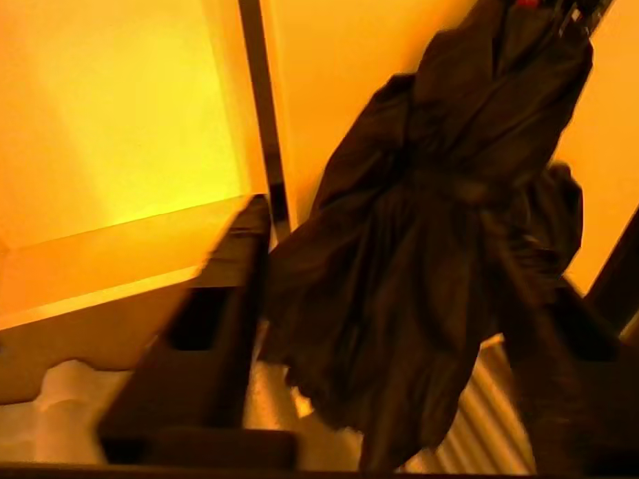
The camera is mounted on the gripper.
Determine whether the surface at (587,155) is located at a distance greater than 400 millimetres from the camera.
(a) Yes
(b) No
b
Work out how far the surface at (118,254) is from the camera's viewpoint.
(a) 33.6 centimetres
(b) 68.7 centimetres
a
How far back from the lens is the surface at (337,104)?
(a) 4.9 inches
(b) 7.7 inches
b
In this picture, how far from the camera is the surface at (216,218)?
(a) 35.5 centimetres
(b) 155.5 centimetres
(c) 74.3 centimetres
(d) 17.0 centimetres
a
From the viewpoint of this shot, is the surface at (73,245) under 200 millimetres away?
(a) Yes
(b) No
b
